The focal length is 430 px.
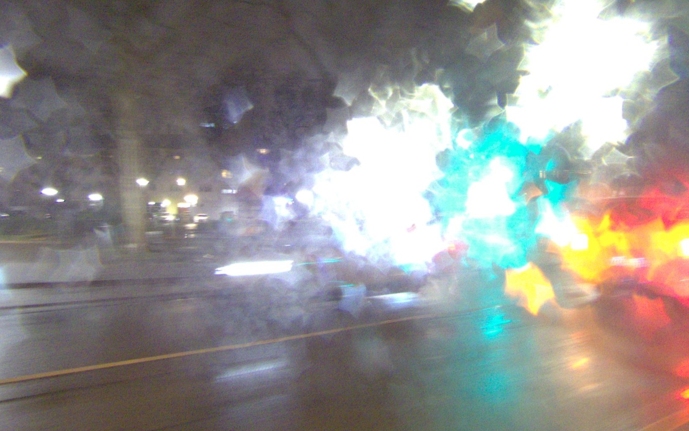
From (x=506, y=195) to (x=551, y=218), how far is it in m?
22.4

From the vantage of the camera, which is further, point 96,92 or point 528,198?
point 528,198

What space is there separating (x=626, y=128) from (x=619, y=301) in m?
69.7

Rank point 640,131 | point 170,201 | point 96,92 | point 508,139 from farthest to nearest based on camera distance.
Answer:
point 170,201, point 640,131, point 96,92, point 508,139

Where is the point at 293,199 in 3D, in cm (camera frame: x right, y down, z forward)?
(-746, -224, 6340)

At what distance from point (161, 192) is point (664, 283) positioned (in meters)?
79.2

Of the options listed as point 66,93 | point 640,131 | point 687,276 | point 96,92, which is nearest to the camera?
point 687,276

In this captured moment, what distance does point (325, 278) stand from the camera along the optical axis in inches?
263

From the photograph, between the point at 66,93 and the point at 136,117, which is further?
the point at 66,93

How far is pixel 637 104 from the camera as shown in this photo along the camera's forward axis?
63.9 m

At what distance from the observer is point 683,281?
695cm

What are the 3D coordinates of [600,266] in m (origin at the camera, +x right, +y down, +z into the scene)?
(4.41, 0.85, 7.81)

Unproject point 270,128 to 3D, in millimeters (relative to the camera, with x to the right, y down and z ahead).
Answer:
(-9520, -10677, 54892)

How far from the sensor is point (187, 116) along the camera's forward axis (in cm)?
1805

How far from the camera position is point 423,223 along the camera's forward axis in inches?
327

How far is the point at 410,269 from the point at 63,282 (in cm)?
753

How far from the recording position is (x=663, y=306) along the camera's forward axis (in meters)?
7.06

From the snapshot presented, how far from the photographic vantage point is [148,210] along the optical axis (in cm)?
1456

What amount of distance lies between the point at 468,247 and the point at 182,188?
68.8 metres

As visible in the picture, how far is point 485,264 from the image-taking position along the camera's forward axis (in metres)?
12.9

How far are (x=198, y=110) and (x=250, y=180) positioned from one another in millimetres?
8245

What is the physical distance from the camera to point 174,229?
21.1 meters

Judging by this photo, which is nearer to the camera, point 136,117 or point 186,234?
point 136,117
